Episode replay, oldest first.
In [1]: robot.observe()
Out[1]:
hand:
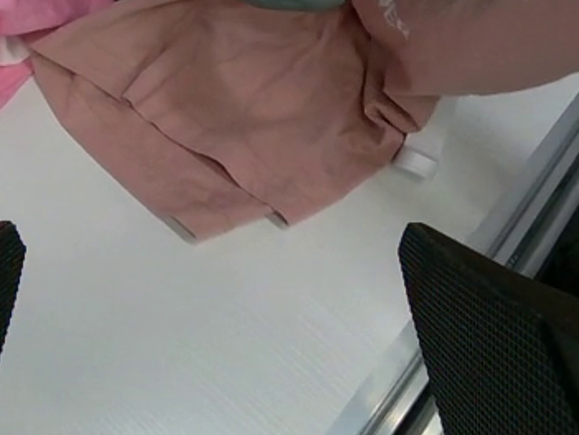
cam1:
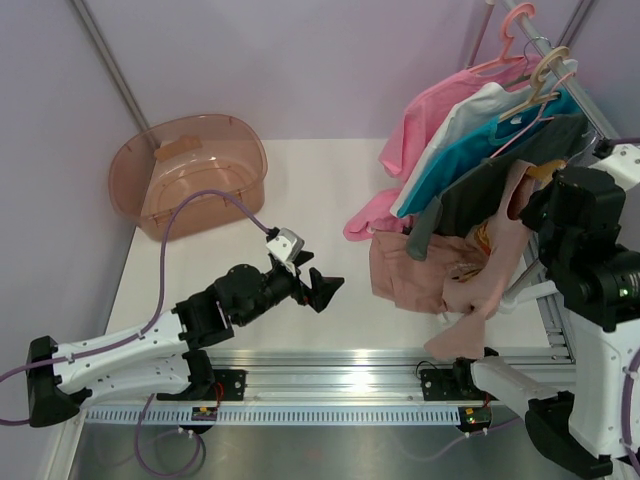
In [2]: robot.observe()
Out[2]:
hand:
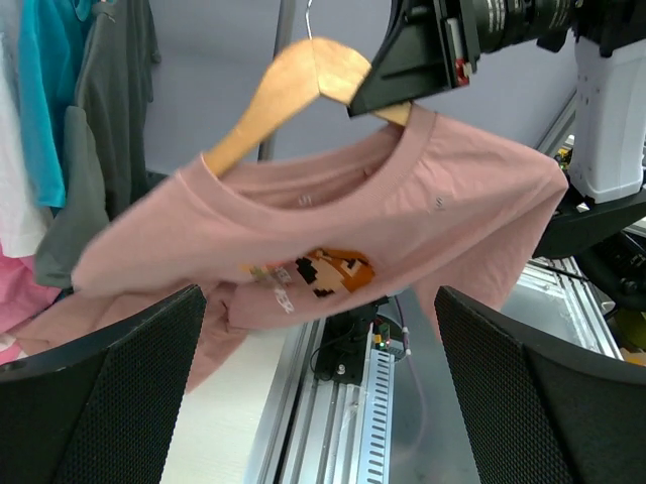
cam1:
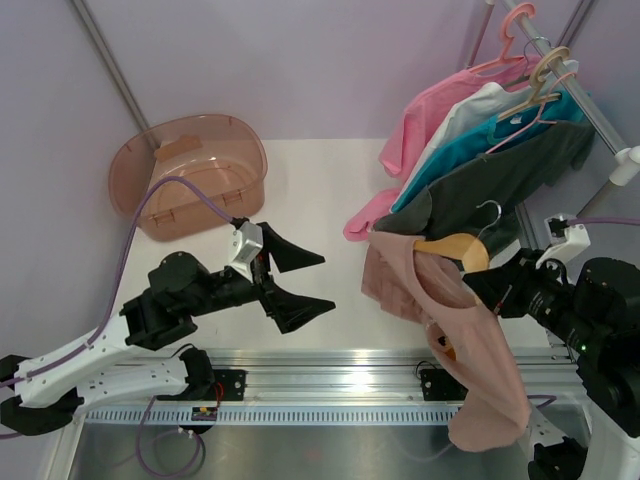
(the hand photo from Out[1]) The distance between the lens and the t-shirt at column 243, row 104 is 49.2 centimeters.
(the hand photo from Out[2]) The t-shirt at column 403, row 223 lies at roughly 34.5 centimeters from the camera.
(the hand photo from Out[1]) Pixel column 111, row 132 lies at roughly 44.1 centimeters from the camera.
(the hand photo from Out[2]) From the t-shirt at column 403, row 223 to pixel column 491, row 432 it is 25.2 centimeters.
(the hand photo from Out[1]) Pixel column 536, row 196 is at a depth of 54.7 centimeters.
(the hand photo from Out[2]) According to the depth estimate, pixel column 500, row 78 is 65.0 centimeters from the camera.
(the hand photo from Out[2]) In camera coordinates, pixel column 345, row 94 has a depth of 31.7 centimeters.
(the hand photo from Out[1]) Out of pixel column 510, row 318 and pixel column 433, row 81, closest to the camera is pixel column 510, row 318.
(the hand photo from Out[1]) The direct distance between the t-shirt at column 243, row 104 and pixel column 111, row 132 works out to 10.7 centimeters.
